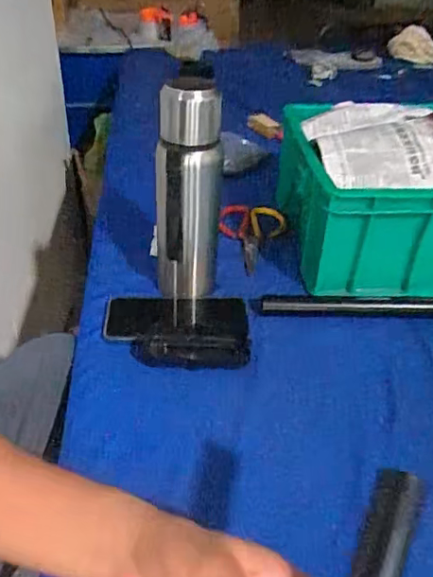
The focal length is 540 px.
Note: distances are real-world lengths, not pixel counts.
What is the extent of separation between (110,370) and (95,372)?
0.048 feet

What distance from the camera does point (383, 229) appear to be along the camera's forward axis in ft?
2.02

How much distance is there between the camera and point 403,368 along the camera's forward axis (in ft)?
1.82

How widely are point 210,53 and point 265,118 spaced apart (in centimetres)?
53.3

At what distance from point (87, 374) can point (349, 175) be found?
0.37 m

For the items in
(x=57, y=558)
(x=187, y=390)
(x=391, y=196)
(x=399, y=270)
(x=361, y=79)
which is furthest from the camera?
(x=361, y=79)

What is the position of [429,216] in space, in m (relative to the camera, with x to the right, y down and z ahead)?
(0.229, -0.077, 0.604)

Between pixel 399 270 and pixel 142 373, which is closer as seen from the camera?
pixel 142 373

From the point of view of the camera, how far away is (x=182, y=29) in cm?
162.1

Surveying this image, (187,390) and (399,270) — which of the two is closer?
(187,390)

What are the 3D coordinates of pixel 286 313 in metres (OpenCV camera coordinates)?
(0.081, 0.030, 0.627)

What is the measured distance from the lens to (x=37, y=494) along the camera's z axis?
1.114ft

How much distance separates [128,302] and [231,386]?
6.75 inches

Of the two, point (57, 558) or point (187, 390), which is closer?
point (57, 558)

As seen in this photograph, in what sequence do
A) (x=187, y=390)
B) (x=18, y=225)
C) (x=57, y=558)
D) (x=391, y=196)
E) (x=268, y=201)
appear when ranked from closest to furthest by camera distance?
(x=57, y=558) < (x=187, y=390) < (x=391, y=196) < (x=268, y=201) < (x=18, y=225)

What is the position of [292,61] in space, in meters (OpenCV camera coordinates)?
(0.191, -0.574, 1.421)

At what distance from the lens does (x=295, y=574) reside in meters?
0.30

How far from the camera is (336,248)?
63.9 cm

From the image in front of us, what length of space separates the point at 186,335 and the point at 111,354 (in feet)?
0.28

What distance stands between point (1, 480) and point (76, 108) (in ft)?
5.18

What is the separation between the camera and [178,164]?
555 mm

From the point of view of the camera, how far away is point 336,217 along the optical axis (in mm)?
611

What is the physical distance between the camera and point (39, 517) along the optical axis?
333mm
